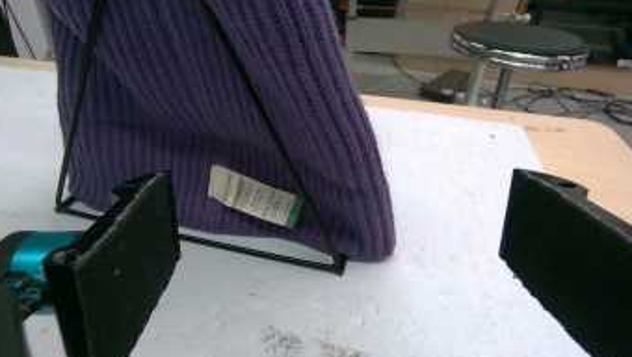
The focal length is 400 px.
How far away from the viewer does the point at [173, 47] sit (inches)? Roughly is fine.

8 inches

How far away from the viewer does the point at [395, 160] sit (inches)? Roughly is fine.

13 inches

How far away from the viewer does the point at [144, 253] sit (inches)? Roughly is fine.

3 inches

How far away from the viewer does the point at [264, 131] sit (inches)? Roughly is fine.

8 inches

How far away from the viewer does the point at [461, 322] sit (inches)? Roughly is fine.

8 inches

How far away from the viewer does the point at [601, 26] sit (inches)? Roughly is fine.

85 inches

